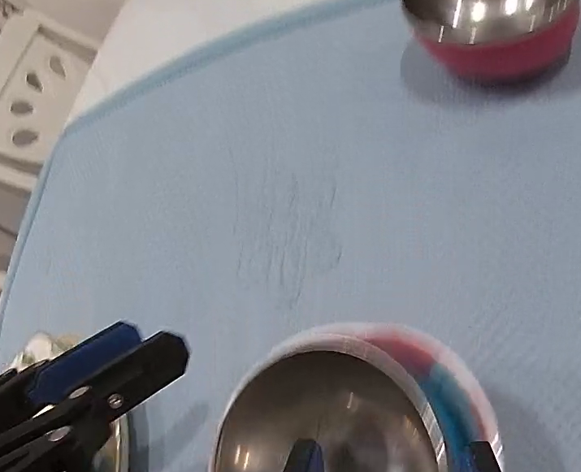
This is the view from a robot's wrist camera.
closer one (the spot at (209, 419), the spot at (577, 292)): The spot at (577, 292)
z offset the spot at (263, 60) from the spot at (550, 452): 27.3cm
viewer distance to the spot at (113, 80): 69.8cm
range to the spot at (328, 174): 35.4cm
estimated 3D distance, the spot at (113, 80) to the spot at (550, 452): 72.3cm
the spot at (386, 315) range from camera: 27.9cm
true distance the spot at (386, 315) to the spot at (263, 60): 30.1cm
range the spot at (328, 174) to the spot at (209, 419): 18.8cm
